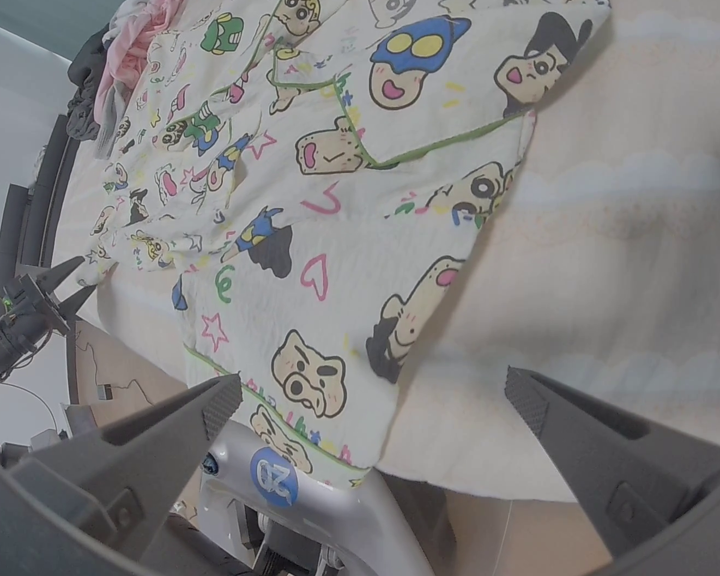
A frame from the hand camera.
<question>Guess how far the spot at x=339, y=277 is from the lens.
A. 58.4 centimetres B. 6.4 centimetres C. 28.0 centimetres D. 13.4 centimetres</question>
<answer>D</answer>
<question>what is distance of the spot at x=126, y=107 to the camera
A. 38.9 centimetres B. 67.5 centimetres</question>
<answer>A</answer>
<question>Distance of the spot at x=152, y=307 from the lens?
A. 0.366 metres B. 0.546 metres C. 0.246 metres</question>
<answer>C</answer>
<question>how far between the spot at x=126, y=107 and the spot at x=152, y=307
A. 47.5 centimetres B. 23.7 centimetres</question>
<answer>A</answer>
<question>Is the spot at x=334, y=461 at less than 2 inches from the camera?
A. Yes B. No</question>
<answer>B</answer>
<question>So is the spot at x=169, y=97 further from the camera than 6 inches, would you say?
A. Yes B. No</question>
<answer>A</answer>
